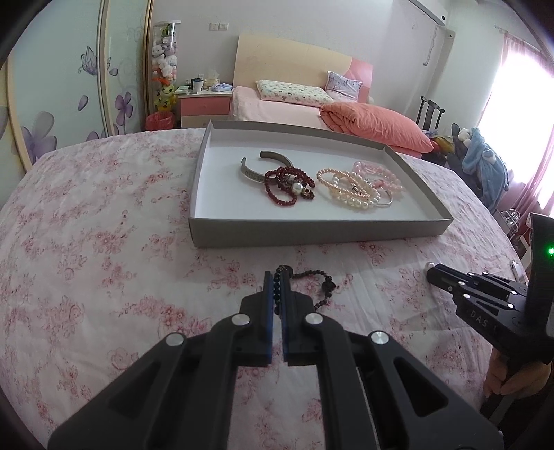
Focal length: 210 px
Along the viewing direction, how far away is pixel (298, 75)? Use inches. 67.4 in.
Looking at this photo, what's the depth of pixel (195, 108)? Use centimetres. 153.1 cm.
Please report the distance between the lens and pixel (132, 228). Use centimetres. 16.8 cm.
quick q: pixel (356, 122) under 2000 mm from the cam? Yes.
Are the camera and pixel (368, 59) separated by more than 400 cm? No.
